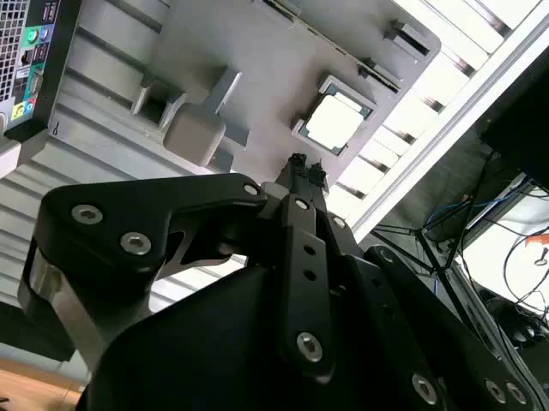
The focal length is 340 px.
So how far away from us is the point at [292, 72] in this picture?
about 31.0 centimeters
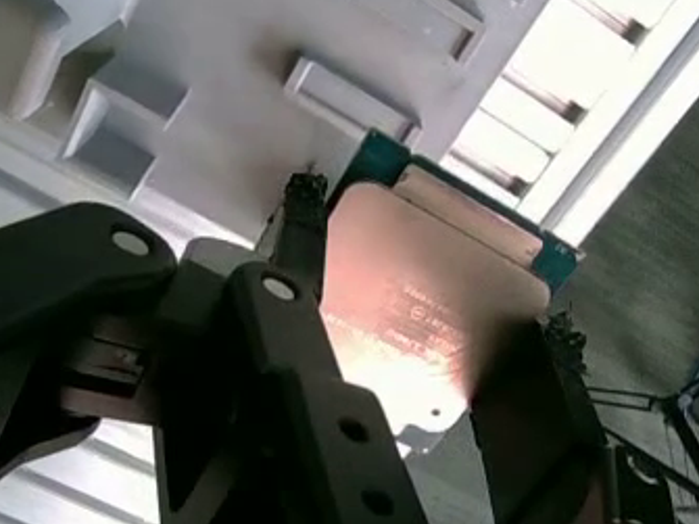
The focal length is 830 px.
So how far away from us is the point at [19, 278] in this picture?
about 9.1 centimeters
